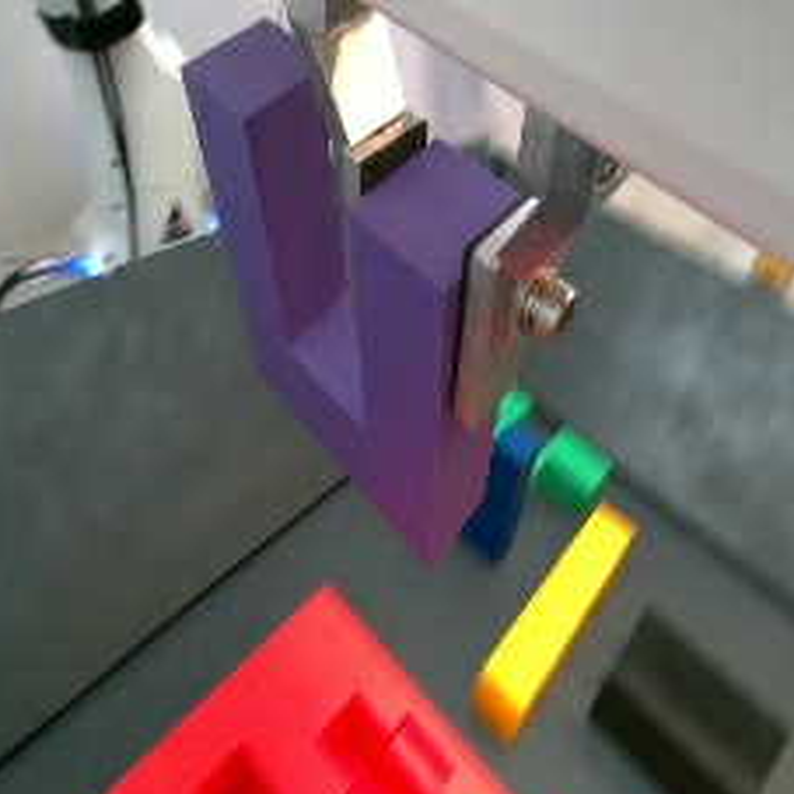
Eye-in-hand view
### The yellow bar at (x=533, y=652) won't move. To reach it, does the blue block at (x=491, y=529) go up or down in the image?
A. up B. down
B. down

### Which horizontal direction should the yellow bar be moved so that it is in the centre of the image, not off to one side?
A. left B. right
A. left

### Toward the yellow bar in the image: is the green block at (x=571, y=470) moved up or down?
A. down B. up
A. down

